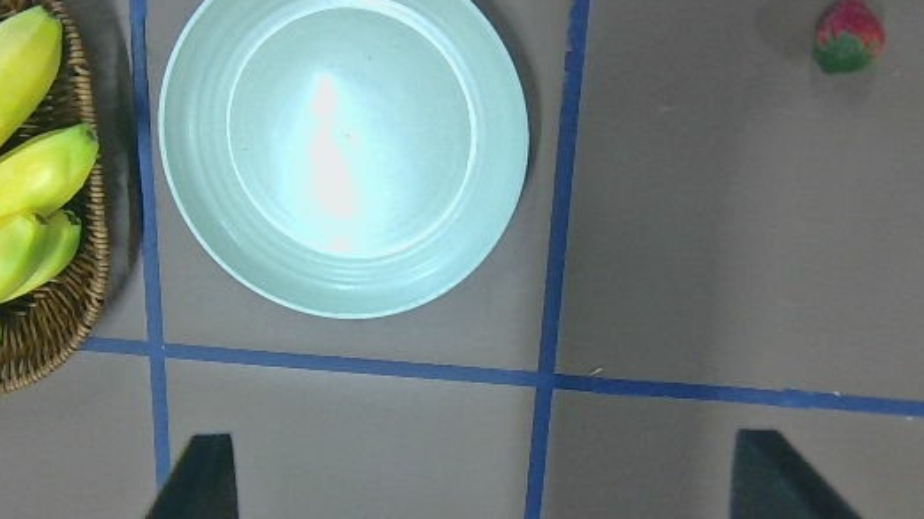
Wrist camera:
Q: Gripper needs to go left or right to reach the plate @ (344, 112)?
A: Left
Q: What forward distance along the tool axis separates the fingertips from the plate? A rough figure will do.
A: ~304 mm
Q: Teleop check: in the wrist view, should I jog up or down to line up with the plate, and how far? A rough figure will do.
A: 50 mm up
